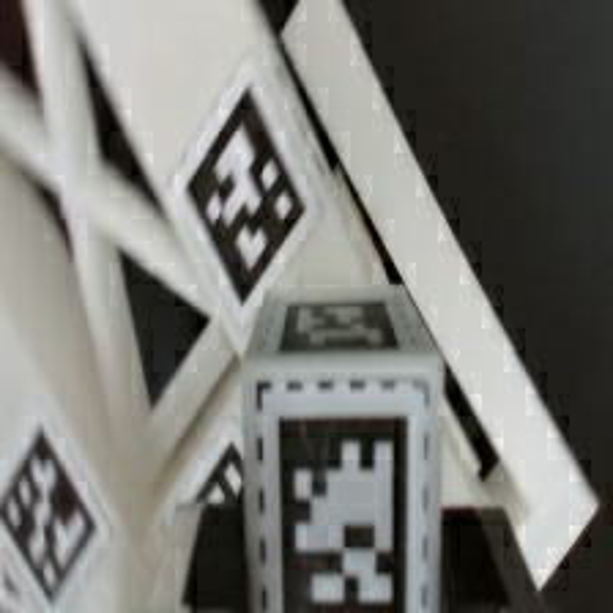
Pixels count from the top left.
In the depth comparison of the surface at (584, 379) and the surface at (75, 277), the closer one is the surface at (75, 277).
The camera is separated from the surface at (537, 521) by 13.7 centimetres.
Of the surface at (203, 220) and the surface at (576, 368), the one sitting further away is the surface at (576, 368).
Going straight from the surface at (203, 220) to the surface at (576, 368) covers 15.9 centimetres.
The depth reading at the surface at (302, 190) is 9.6 centimetres.
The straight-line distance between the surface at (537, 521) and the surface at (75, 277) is 14.7 centimetres.
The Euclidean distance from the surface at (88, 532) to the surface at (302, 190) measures 7.4 centimetres.
